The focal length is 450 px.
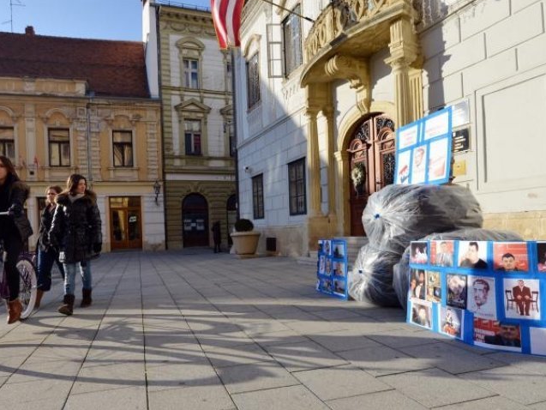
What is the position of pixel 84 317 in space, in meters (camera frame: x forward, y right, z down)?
(5.05, -2.15, 1.28)

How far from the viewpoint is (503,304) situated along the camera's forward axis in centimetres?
334

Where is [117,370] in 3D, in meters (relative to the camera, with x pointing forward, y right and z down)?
(3.15, -1.10, 1.17)

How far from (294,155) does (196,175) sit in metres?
12.8

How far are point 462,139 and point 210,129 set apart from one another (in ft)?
65.0

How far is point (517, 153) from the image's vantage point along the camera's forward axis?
6183 mm

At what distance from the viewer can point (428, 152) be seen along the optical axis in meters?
6.91

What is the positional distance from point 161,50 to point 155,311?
72.2 ft

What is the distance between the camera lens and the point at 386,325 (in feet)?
13.8

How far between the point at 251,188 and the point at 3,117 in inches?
540

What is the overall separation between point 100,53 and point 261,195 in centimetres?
1696

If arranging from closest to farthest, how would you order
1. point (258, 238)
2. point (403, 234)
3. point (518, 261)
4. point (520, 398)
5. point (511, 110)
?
1. point (520, 398)
2. point (518, 261)
3. point (403, 234)
4. point (511, 110)
5. point (258, 238)

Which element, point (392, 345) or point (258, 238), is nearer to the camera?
point (392, 345)

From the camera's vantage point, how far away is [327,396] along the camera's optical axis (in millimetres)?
2602

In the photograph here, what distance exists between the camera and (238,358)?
11.0 feet

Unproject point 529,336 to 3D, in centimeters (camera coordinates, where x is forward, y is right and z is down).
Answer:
(322, 180, 93)

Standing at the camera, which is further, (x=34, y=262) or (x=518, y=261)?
(x=34, y=262)

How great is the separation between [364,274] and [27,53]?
2598 centimetres

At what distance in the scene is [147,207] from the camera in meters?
23.5

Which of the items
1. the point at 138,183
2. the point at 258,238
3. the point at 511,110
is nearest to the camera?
the point at 511,110

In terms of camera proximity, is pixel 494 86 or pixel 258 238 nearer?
pixel 494 86

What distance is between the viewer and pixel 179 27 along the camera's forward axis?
24882 millimetres

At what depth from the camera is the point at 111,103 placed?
2300 centimetres
